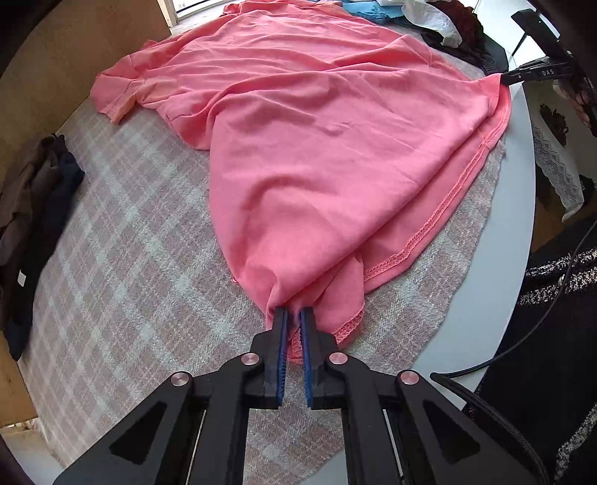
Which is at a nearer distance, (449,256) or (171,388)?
(171,388)

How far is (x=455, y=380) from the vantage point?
0.121m

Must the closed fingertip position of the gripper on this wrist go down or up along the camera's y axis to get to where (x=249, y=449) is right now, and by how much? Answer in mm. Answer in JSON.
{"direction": "down", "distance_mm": 96}

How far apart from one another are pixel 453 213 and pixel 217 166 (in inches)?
7.01

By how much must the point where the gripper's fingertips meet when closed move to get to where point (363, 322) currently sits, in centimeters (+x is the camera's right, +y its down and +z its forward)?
(4.2, 0.6, 0.1)

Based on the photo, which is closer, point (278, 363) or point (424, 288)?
point (278, 363)

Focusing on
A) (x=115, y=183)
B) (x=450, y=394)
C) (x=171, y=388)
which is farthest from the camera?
(x=115, y=183)

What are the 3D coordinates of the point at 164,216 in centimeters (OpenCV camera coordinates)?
(-9.6, -2.7, 14.8)

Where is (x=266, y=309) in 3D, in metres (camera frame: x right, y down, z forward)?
(-0.016, 0.030, 0.121)

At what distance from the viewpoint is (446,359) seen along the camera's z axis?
0.125 metres

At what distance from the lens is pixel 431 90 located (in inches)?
6.80

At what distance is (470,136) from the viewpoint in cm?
16.5

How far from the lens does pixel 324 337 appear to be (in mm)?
95

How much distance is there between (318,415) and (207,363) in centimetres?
7.7

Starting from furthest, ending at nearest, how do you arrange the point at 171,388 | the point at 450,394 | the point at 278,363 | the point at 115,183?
the point at 115,183, the point at 450,394, the point at 278,363, the point at 171,388

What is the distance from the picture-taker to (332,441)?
113mm

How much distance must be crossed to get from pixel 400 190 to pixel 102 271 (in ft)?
0.766

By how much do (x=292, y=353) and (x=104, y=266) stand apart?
16.0 cm

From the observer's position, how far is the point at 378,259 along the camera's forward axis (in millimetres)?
137

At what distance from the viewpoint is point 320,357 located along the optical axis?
0.082 m

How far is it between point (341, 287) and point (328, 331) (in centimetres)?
2.6

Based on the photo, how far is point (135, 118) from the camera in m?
0.178

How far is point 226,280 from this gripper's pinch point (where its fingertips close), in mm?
47

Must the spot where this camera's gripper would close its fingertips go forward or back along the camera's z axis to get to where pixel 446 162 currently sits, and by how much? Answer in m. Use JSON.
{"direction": "forward", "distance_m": 0.025}

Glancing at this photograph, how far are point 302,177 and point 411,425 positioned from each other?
0.446ft

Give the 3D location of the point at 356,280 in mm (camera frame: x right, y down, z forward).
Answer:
(35, 15, 129)

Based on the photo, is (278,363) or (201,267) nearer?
(278,363)
